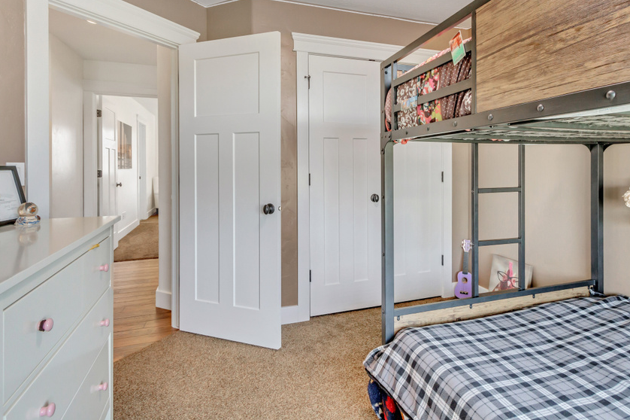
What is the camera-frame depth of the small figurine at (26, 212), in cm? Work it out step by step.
Opposite edges: (16, 219), (40, 219)
Physical size across the view ≈ 8.5 cm
Apparent size = 40 - 16 = 24 px
Focal length ≈ 340 px
Distance from the camera = focal length · physical size / apparent size = 340 · 8.5 / 24 = 120.4 cm
